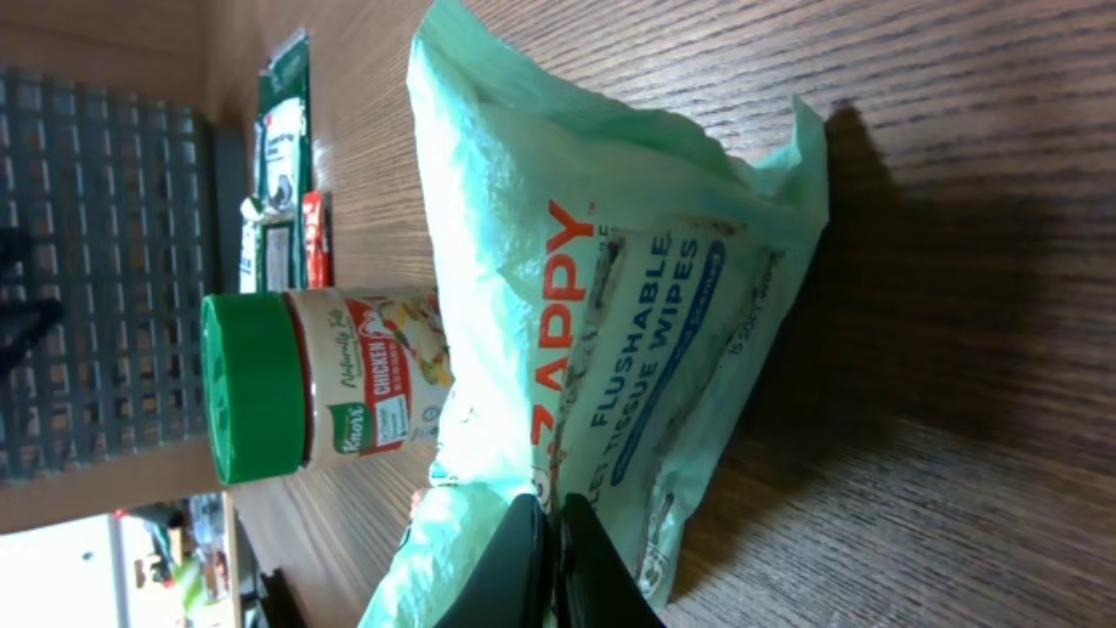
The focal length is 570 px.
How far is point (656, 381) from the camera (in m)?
0.09
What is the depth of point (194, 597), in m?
1.96
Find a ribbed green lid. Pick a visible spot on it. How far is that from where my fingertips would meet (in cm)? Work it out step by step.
Where the fingertips would meet: pixel (551, 521), depth ≈ 9.5 cm
Ribbed green lid: pixel (250, 346), depth ≈ 17.4 cm
Ahead = object depth − fingertip depth = 17.4 − 9.5 = 7.9 cm
Right of the fingertips ≈ -9.3 cm
Down from the fingertips ≈ -2.5 cm
Distance = √(ahead² + right² + down²) = √(7.9² + (-9.3)² + (-2.5)²) = 12.5 cm
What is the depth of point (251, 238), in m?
0.38
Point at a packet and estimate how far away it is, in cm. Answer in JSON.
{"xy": [625, 243], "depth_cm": 8.0}
